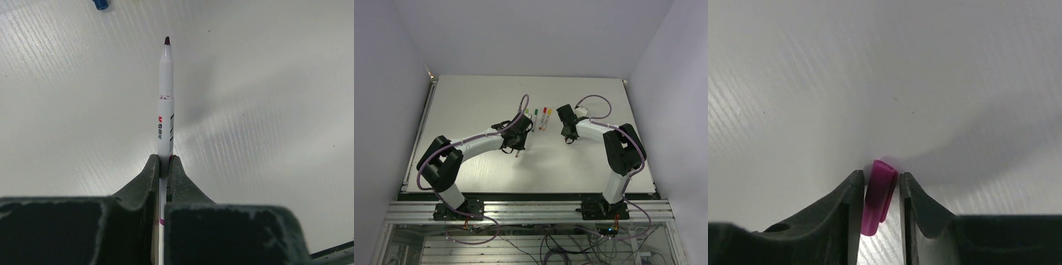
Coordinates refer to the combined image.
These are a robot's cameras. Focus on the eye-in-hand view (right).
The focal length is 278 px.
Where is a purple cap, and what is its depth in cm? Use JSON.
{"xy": [877, 195], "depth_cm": 14.7}
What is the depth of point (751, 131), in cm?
14.7
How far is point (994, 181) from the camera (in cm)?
15.0
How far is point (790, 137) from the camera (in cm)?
14.7
